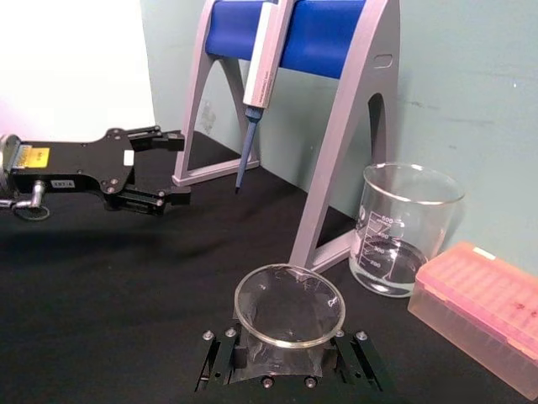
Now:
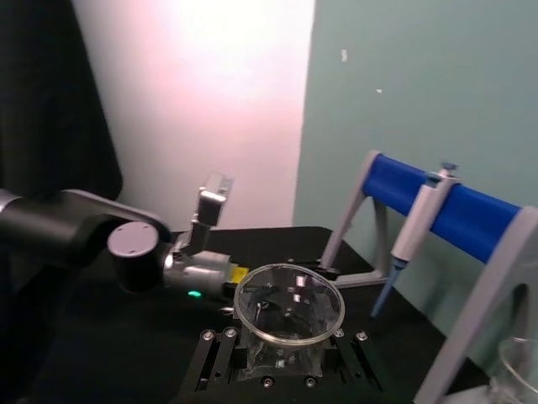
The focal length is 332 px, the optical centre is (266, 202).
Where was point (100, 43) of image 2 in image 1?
out of view
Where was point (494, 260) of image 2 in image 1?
[347, 68]
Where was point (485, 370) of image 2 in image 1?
[353, 217]
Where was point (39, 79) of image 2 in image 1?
out of view
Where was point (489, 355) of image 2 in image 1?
[357, 201]
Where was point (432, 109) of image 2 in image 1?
out of view
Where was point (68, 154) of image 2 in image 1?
out of view
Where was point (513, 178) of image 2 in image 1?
out of view
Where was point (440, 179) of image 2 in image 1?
out of view
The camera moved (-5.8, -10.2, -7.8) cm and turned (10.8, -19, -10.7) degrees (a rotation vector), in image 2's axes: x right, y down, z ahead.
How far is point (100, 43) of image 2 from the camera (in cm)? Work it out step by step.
Match in image 1: out of view, so can't triangulate
Depth ≈ 89.0 cm
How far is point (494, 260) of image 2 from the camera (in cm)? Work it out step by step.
Match in image 1: (347, 68)
Lens distortion: small
Corrected for the turn = (347, 68) rotated by (-10.8, 19, 10.7) degrees = (492, 151)
Shift in y = 151 - 260 = -109 px
Pixels from centre = 151 - 202 = -51 px
Depth = (focal length · move down - pixels from centre · move ahead) / shift = (332 · (-10.2) - (-51) · (-7.8)) / (-109) = (-3386.4 - 397.8) / (-109) = -3784.2 / (-109) = 34.7 cm
